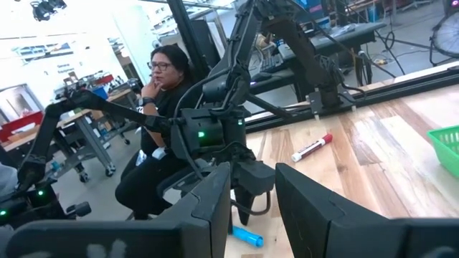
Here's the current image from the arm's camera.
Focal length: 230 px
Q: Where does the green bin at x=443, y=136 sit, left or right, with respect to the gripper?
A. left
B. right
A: B. right
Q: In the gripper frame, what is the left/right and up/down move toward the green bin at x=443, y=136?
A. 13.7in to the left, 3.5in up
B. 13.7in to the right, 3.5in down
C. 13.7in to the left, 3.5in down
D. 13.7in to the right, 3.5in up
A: B. 13.7in to the right, 3.5in down
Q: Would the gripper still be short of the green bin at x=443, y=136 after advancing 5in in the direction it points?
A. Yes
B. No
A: A. Yes
